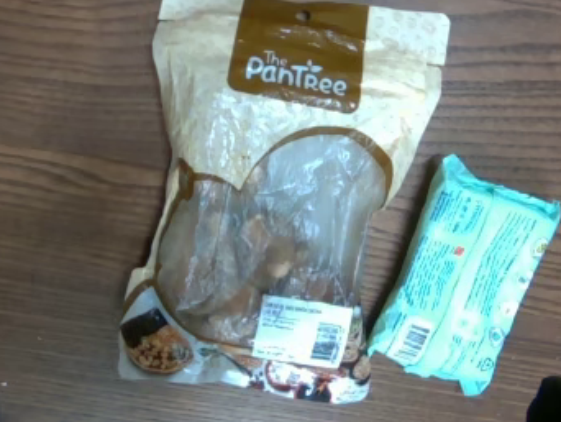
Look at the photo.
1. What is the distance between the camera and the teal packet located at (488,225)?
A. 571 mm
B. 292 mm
B. 292 mm
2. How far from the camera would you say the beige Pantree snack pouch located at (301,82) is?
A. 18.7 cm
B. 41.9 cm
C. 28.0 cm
C. 28.0 cm
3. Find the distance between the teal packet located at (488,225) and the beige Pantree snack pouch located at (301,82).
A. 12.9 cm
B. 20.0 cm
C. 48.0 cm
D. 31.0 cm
A. 12.9 cm
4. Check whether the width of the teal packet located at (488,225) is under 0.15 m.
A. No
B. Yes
B. Yes
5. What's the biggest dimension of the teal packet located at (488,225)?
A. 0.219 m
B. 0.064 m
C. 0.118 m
C. 0.118 m
